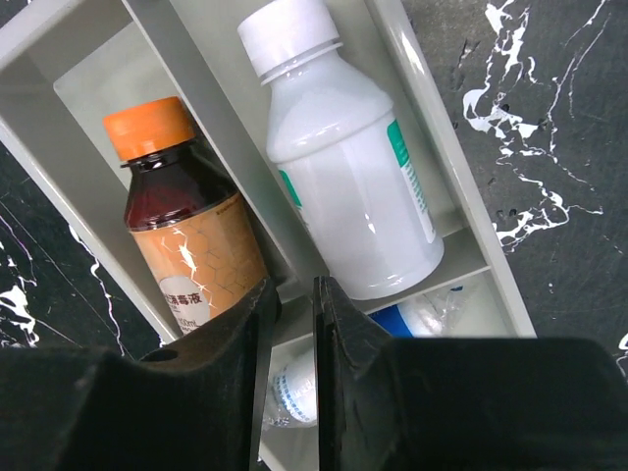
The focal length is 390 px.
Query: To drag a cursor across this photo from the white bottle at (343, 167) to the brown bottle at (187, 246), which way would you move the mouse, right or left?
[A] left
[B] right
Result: A
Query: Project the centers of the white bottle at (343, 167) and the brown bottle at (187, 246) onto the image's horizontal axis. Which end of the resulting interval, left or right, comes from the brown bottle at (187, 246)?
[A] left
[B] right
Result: A
